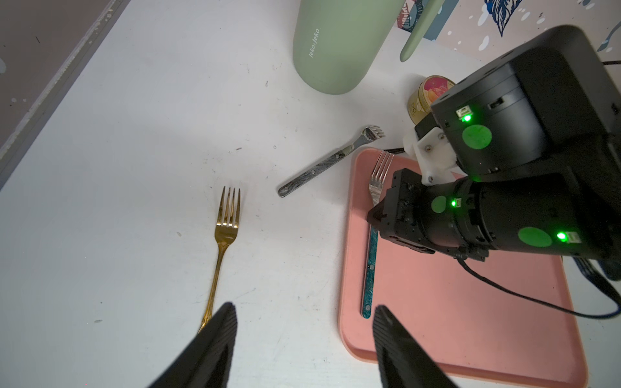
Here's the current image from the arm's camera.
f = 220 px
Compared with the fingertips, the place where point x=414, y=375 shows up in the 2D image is lower.
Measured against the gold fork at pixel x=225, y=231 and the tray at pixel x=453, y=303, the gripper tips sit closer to the gold fork.
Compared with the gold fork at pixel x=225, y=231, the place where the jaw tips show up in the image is lower.
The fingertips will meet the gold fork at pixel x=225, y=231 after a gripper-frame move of 10.0 cm left, 7.7 cm down and 15.5 cm forward.
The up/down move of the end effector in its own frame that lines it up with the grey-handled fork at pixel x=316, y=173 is 3.4 cm down.
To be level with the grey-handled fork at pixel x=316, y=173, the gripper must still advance 22.6 cm.
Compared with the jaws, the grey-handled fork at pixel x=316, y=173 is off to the right.
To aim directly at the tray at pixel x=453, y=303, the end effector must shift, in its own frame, down.
